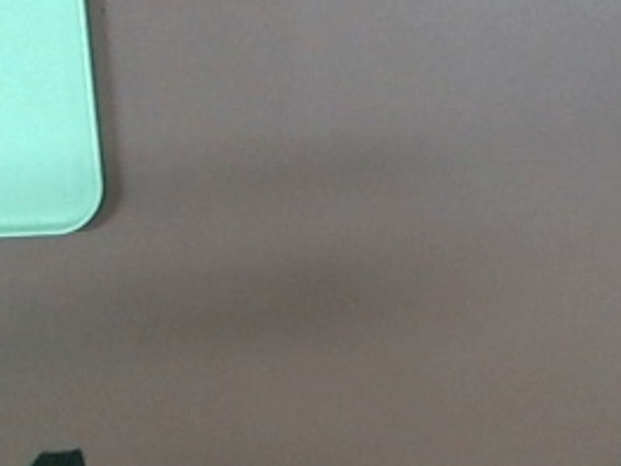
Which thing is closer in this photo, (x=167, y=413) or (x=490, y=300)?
(x=490, y=300)

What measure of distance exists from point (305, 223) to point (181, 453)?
0.197 meters

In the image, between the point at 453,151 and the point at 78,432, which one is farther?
the point at 78,432

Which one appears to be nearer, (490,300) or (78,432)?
(490,300)

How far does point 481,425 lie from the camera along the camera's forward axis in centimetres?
66.2

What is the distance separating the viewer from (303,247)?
0.651m

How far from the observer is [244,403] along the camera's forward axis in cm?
68.5

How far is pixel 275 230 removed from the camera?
2.137ft

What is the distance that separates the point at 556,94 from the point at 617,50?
5.1 cm

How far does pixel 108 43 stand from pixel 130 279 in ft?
0.555

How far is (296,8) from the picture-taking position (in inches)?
24.13

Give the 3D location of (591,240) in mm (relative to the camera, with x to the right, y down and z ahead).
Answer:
(196, 5, 619)

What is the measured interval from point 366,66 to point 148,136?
161mm

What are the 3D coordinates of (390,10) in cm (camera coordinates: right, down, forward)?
(5.4, -15.1, 60.4)

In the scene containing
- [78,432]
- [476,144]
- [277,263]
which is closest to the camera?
[476,144]

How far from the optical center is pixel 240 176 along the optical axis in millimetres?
646

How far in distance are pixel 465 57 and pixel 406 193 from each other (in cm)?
10.3

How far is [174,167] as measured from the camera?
65.2cm

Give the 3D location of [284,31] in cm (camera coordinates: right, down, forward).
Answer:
(-1.7, -13.9, 61.8)

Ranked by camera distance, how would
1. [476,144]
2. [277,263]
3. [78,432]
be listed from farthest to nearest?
[78,432] → [277,263] → [476,144]

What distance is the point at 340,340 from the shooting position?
66.3 centimetres

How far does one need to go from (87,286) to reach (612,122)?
39.0 centimetres

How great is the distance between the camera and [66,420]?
2.327 ft
